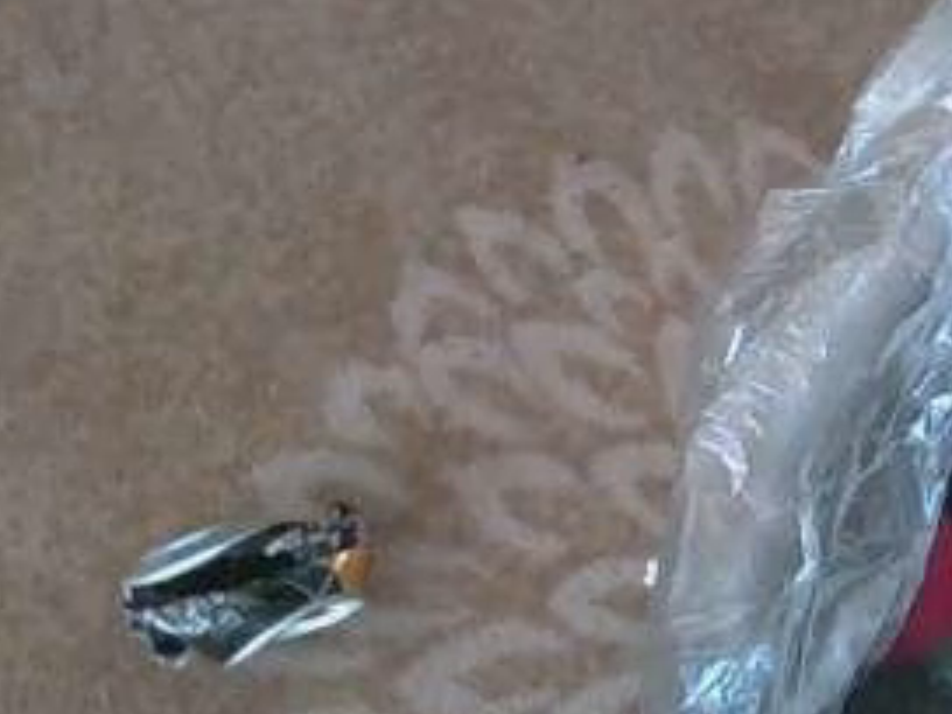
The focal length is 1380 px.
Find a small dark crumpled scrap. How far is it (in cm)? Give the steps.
Pixel: (243, 589)
Endpoints: (125, 612), (367, 570)
Apparent size = √((367 − 125)² + (612 − 570)²) = 246 px
True size ≈ 7.8 cm
Depth = focal length × true size / apparent size = 1380 × 7.8 / 246 = 43.8 cm
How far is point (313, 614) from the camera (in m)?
0.455
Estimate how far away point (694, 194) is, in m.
0.596
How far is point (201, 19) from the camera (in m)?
0.596
